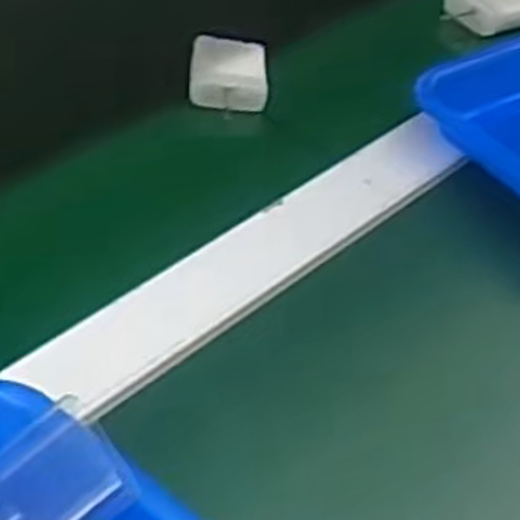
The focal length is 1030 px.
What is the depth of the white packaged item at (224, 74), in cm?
59.4
